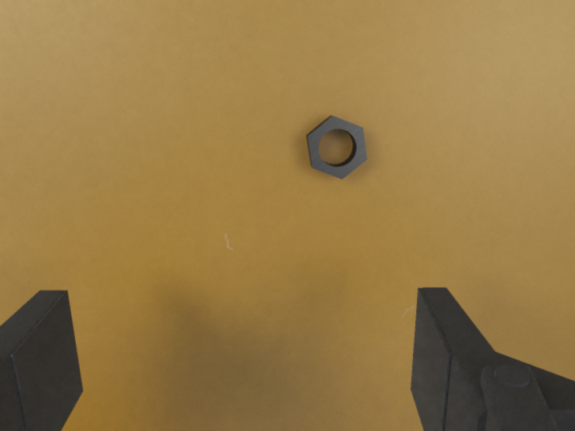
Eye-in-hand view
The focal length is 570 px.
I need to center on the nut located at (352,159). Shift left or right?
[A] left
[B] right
[B]

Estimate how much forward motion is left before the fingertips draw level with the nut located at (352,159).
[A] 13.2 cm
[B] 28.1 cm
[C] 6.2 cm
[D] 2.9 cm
[D]

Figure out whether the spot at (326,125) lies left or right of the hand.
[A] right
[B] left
[A]

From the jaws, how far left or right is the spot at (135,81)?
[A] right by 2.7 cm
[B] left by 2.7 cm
[B]

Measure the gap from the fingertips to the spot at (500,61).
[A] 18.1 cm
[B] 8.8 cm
[B]

